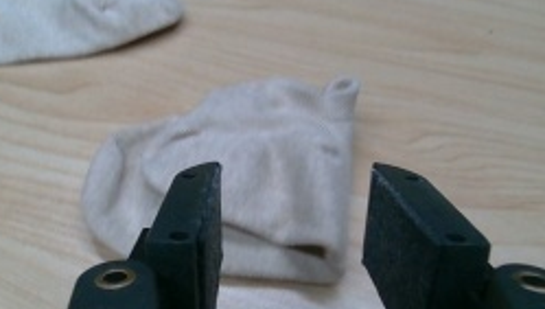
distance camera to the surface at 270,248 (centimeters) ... 15.0
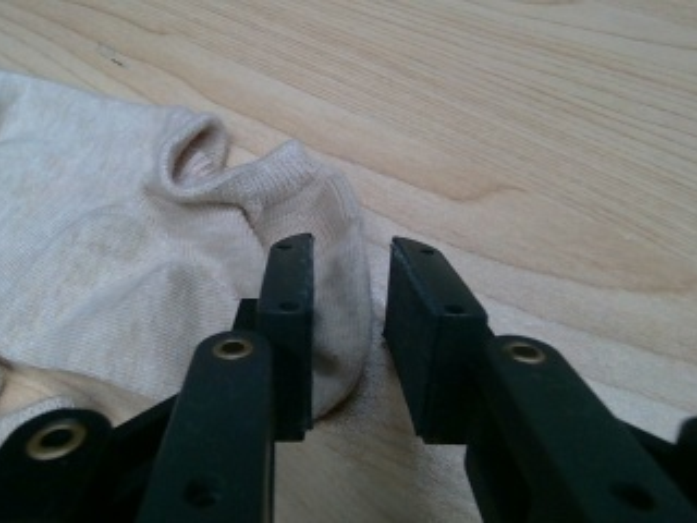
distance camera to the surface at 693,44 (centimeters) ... 16.5
